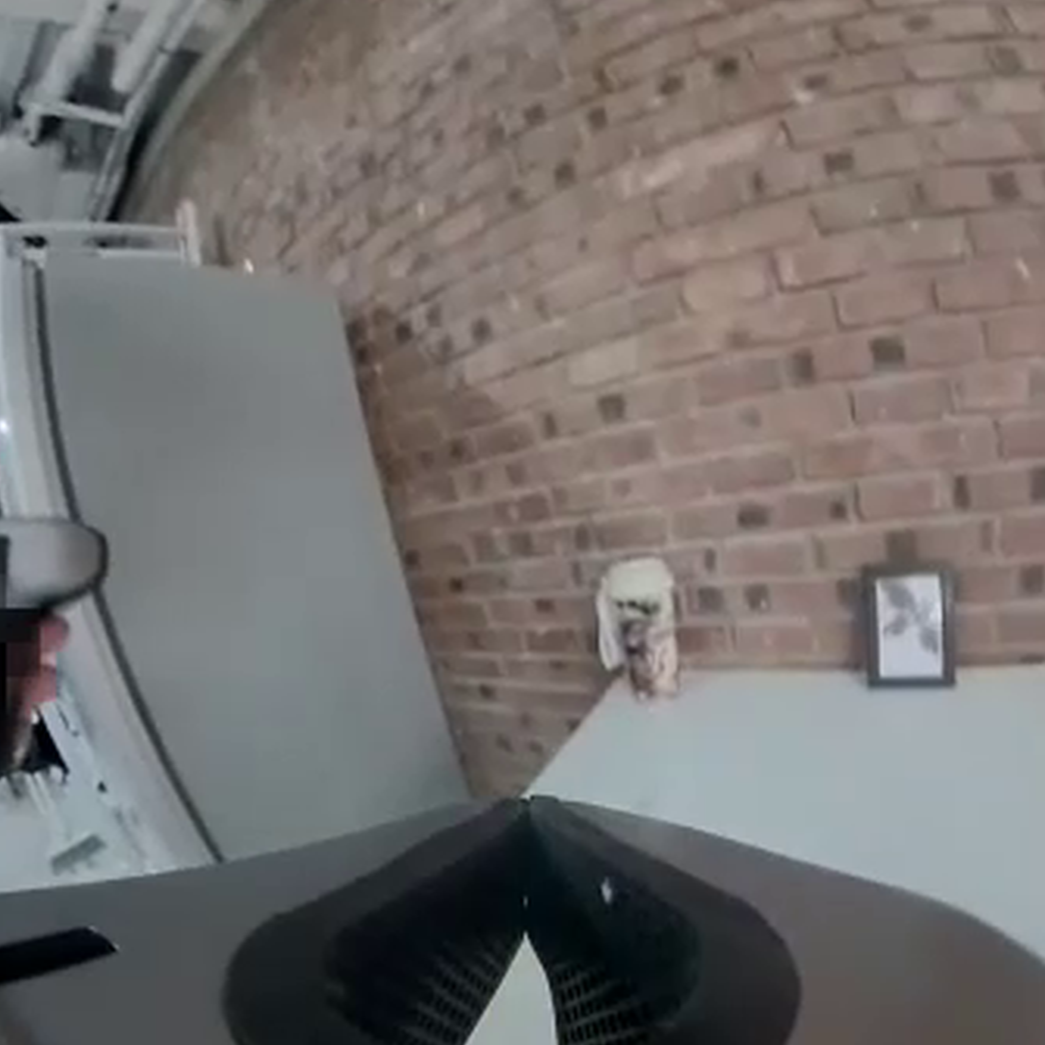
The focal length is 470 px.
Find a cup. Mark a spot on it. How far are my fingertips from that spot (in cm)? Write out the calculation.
Where the fingertips would meet: at (496, 793), depth ≈ 10.7 cm
Cup: at (637, 619), depth ≈ 57.1 cm
Forward = object depth - fingertip depth = 57.1 - 10.7 = 46.4 cm
Right of the fingertips ≈ 14.5 cm
Down from the fingertips ≈ 0.5 cm
Straight-line distance = √(forward² + right² + down²) = √(46.4² + 14.5² + 0.5²) = 48.6 cm
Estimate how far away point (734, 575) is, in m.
0.605
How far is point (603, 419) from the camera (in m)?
0.635
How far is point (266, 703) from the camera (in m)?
0.595
